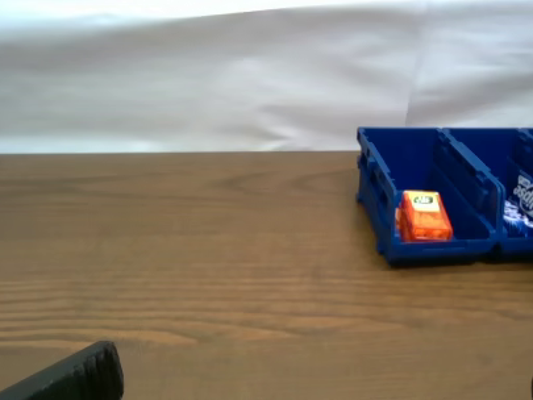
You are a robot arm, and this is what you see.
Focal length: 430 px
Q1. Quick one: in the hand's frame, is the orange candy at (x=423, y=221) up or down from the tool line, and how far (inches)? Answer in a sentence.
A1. The gripper's vertical error to the orange candy at (x=423, y=221), expressed in its own frame, is 4.2 inches down.

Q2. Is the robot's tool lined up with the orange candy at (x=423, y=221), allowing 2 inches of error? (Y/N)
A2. N.

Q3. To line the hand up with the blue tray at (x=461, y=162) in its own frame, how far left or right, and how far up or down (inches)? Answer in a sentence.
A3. To center the blue tray at (x=461, y=162) on the tool axis, the gripper moves 4.8 inches to the right and 2.8 inches down.

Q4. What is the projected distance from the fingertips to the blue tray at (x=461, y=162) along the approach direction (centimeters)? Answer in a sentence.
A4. The along-axis distance from the fingertips to the blue tray at (x=461, y=162) works out to 34.4 centimeters.

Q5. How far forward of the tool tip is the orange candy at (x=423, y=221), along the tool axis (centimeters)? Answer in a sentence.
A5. Ignoring sideways offset, the orange candy at (x=423, y=221) is ahead of the fingertips along the gripper's axis by 28.0 centimeters.

